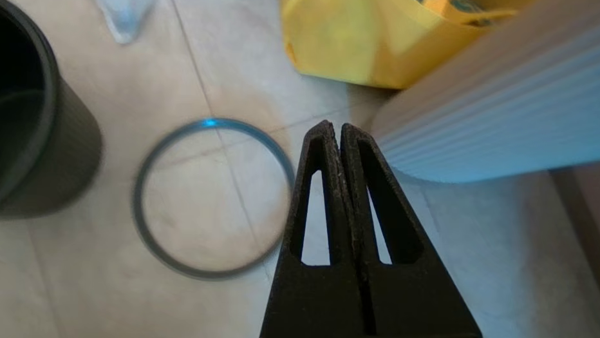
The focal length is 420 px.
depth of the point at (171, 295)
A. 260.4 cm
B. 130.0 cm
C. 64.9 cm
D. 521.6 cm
C. 64.9 cm
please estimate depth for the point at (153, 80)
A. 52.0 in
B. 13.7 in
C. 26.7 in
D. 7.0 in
C. 26.7 in
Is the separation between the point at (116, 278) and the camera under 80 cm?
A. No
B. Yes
B. Yes
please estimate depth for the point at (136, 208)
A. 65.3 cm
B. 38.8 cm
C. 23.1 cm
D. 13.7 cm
A. 65.3 cm
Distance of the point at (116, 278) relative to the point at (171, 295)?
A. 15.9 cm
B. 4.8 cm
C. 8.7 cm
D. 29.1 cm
C. 8.7 cm
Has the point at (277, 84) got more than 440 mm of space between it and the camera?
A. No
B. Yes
B. Yes
